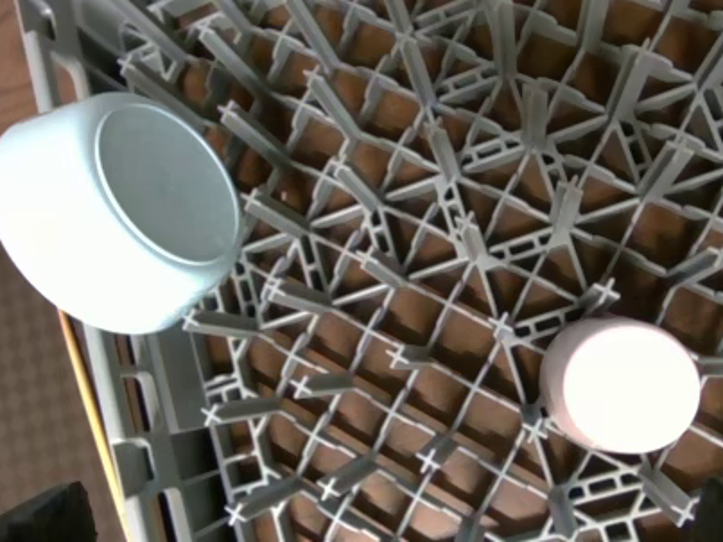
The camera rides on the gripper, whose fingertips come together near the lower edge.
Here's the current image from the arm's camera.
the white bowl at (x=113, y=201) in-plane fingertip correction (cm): left 12.0; up 1.4
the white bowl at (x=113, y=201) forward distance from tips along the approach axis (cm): 16.7
